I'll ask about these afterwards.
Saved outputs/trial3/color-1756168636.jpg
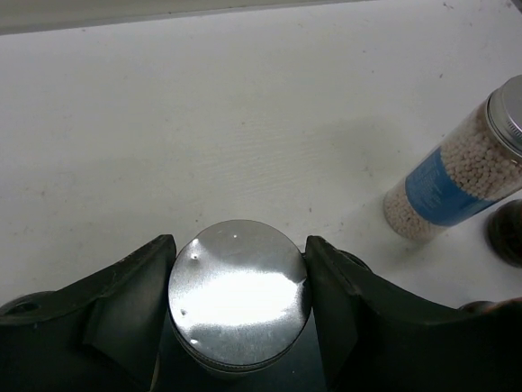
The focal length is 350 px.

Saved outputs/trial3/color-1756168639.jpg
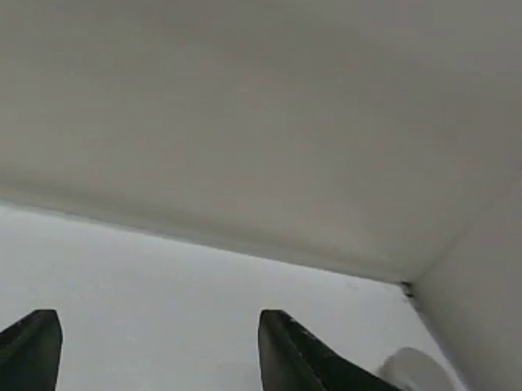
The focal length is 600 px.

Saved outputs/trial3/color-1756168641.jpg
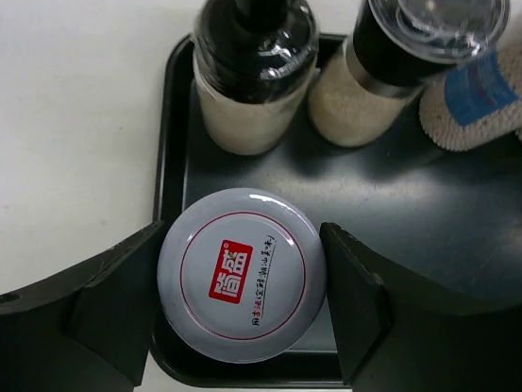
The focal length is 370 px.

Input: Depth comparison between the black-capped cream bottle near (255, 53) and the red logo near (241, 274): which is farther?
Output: black-capped cream bottle
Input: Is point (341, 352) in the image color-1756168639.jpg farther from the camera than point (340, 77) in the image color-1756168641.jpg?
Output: Yes
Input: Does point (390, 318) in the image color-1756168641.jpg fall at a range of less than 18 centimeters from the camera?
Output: Yes
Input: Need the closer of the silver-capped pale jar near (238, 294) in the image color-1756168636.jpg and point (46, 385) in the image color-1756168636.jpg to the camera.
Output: point (46, 385) in the image color-1756168636.jpg
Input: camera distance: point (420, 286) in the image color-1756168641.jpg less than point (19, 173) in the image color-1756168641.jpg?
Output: Yes
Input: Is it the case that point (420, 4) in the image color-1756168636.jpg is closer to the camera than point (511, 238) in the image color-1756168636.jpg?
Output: No
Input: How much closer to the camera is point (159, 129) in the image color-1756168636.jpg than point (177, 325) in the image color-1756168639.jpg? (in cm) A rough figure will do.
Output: 26
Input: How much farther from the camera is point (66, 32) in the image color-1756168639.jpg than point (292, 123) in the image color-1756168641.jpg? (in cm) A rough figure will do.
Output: 26
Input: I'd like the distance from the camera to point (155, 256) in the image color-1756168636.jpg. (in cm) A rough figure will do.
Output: 12
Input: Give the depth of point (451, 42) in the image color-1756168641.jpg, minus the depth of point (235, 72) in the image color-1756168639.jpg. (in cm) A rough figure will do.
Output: -47
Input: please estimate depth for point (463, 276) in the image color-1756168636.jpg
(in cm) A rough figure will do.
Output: 32
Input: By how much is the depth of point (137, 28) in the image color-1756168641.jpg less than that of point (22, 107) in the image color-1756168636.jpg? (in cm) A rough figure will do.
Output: 5
